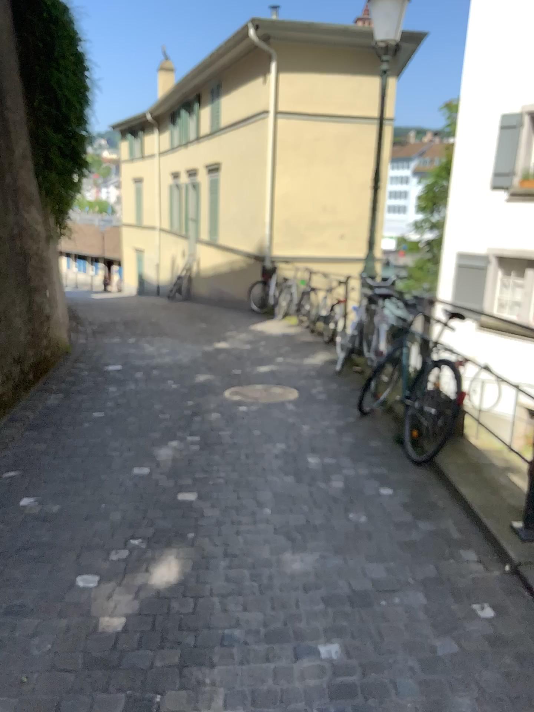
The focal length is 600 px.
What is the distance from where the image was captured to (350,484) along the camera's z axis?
11.6 ft

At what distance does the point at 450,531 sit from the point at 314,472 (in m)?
1.00

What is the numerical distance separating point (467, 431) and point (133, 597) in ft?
8.96

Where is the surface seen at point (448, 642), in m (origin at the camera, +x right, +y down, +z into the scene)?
(0.63, 1.01, 2.12)

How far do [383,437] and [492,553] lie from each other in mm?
1754

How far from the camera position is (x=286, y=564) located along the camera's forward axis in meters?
2.64

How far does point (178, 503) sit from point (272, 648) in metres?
1.30

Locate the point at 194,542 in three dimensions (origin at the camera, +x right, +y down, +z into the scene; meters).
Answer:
(-0.35, 0.89, 2.84)

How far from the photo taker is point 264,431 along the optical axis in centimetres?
455

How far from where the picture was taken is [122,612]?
230cm

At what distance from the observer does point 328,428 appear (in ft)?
15.2

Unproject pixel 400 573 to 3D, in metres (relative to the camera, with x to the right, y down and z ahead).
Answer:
(0.56, 0.93, 2.56)

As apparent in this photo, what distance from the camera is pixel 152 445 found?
4.22 m

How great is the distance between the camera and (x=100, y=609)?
232cm

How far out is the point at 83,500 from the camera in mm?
3305

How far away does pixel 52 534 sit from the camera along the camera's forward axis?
2928 mm

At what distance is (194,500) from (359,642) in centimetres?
141
